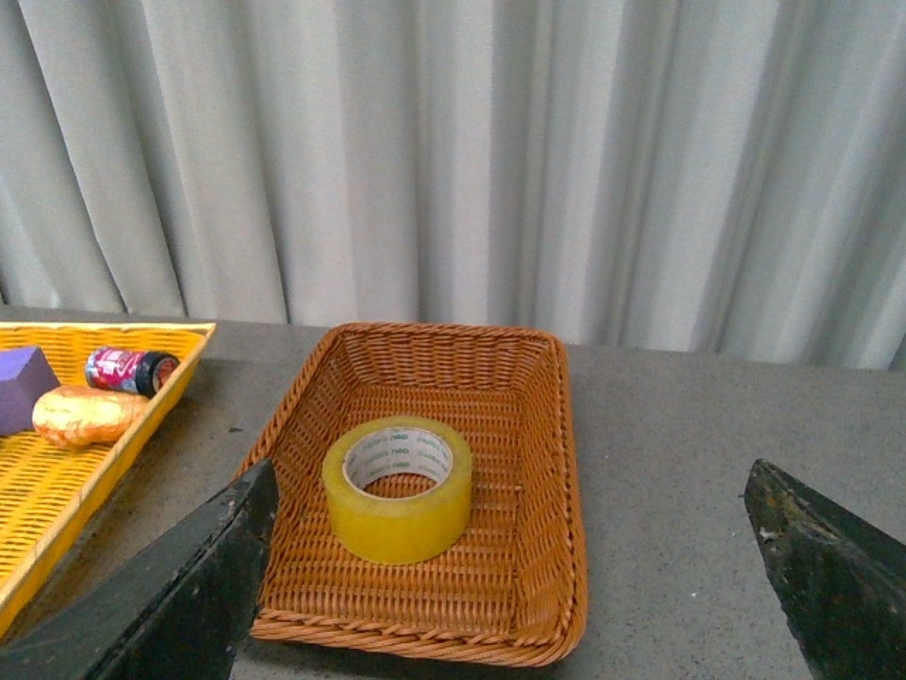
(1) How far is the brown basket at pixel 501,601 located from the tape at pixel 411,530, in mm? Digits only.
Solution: 77
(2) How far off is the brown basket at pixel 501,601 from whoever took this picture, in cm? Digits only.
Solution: 37.7
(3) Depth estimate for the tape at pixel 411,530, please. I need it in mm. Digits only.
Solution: 383
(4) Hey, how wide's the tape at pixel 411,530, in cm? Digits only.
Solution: 10.2
